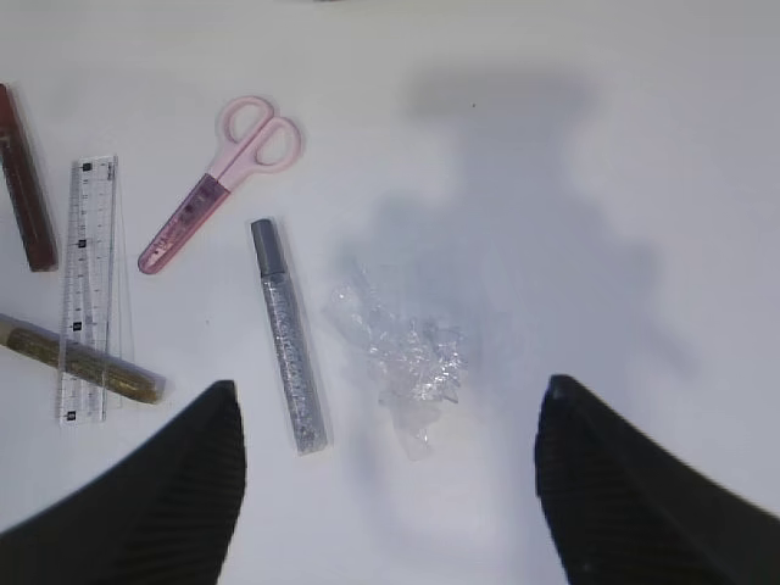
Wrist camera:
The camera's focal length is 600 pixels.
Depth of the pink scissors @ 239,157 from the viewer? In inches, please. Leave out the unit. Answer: 13.8
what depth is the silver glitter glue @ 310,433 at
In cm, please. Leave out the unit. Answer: 31.5
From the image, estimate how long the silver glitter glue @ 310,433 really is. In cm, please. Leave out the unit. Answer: 13.0
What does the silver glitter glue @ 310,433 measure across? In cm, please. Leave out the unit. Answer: 1.6
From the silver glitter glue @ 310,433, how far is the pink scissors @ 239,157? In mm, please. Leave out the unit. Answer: 162
